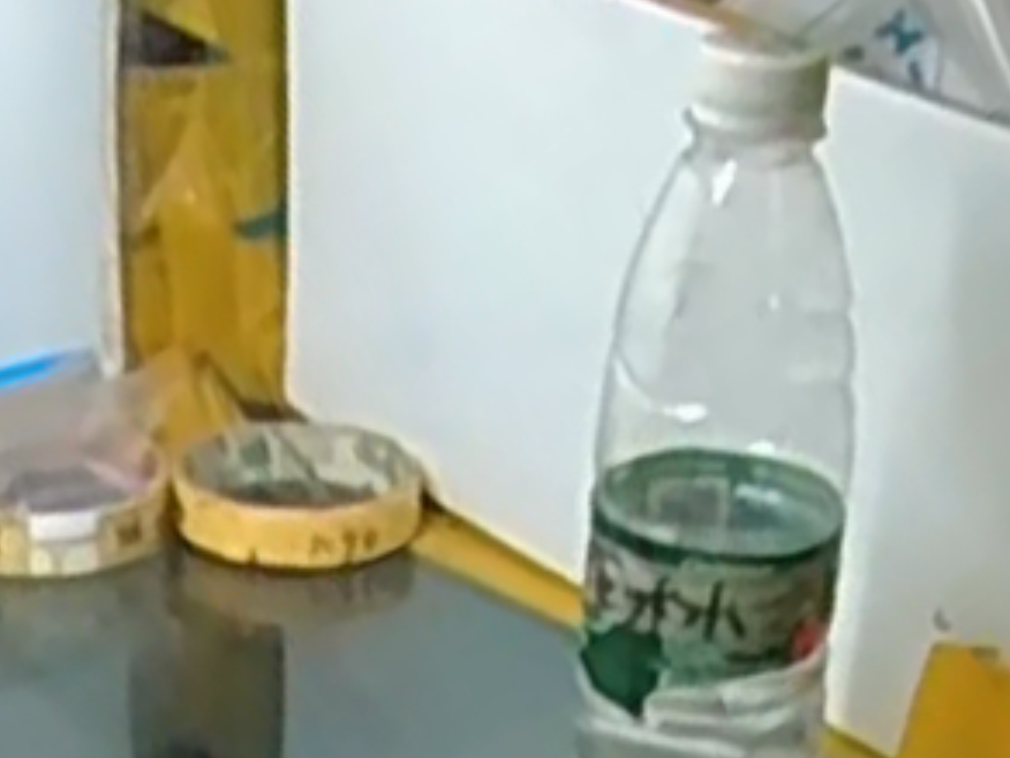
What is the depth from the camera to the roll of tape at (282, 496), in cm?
84.5
